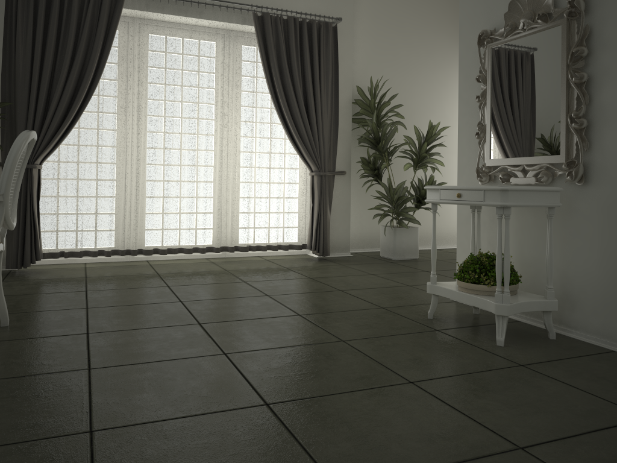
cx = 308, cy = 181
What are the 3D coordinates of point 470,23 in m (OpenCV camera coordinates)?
(1.12, -1.09, 3.69)

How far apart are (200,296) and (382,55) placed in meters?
4.12

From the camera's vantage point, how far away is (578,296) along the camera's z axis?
9.35 feet

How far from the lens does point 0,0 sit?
478 centimetres

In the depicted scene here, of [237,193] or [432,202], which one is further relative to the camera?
[237,193]

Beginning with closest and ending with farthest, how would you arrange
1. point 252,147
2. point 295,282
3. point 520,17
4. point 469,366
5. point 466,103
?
point 469,366
point 520,17
point 466,103
point 295,282
point 252,147

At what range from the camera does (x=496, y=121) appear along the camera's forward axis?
3.35 metres

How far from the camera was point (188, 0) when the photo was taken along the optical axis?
5.37 meters

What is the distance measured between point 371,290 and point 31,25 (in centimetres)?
369

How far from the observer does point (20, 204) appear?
4623mm

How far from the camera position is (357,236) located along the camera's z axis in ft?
21.4

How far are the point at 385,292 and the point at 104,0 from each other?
11.8ft

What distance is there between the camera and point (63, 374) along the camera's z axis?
86.2 inches

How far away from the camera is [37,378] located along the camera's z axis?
83.9 inches

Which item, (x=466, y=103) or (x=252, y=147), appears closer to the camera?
(x=466, y=103)

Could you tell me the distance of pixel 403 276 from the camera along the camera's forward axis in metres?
4.75

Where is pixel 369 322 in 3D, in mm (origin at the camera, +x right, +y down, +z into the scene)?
(356, 824, 3097)

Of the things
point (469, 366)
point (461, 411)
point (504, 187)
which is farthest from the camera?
point (504, 187)

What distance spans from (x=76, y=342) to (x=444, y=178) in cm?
537

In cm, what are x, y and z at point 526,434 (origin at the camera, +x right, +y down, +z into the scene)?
(70, 81, 171)

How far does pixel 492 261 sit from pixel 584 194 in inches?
23.5

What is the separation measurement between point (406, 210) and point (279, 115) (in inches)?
67.3

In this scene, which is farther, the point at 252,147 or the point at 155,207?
the point at 252,147
